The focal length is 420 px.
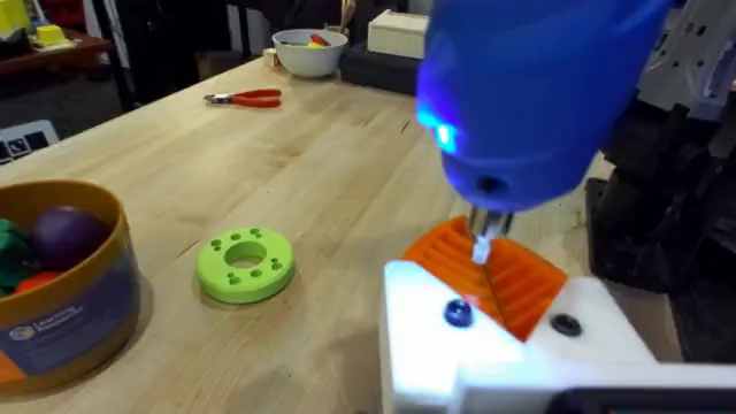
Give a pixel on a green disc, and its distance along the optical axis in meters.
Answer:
(244, 261), 0.404 meters

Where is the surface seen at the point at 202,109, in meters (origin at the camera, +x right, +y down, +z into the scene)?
(-0.274, -0.172, 0.708)

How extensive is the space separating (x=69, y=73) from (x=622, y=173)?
4.174m

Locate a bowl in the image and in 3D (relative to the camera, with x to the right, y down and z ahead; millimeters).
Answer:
(312,52), at (-101, -307, 808)

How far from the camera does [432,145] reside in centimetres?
63.5

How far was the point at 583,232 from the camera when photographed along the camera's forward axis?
473 millimetres

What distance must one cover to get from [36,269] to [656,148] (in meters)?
0.509

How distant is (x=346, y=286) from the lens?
1.270 feet

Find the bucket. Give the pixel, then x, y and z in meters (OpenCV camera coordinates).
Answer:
[63,300], at (-0.184, 0.055, 0.256)

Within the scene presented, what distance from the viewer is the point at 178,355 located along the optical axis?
12.62 inches

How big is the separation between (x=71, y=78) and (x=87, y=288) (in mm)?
3904

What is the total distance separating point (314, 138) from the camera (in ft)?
2.088

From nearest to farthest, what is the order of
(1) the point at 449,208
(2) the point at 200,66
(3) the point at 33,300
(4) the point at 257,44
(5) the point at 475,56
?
1. (5) the point at 475,56
2. (3) the point at 33,300
3. (1) the point at 449,208
4. (2) the point at 200,66
5. (4) the point at 257,44

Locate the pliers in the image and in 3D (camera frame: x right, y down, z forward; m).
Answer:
(244,99), at (-0.211, -0.196, 0.733)

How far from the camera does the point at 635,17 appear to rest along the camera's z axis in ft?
0.222

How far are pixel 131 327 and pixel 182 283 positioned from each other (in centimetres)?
6.2

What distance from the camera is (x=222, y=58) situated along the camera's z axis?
7.768ft

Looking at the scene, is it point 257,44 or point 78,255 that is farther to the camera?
point 257,44

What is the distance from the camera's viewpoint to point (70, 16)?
2.917 metres

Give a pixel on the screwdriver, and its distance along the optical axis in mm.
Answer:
(529, 105), 76 mm

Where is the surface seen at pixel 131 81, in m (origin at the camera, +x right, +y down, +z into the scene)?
(-1.562, -0.873, 2.806)

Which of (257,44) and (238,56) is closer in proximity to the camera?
(238,56)
